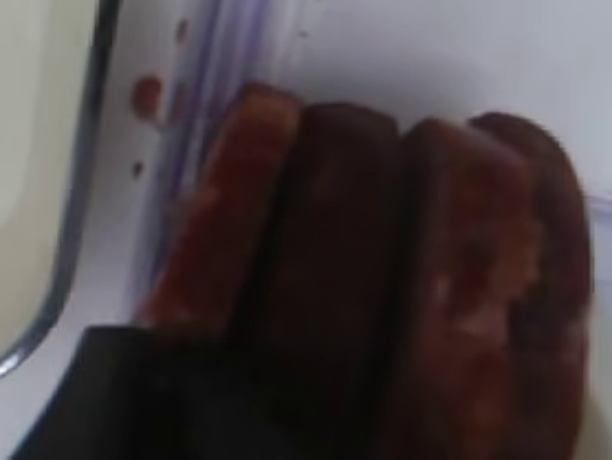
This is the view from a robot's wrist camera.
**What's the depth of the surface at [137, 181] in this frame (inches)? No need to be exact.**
Close to 7 in.

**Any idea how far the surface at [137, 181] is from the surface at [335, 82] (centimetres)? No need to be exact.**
That's roughly 4 cm.

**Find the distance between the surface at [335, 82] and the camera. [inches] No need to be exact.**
Maybe 6 in.

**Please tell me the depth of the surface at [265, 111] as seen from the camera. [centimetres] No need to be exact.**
Around 12 cm.

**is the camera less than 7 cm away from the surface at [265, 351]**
No

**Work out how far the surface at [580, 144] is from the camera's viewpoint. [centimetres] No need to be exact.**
It's 17 cm away.

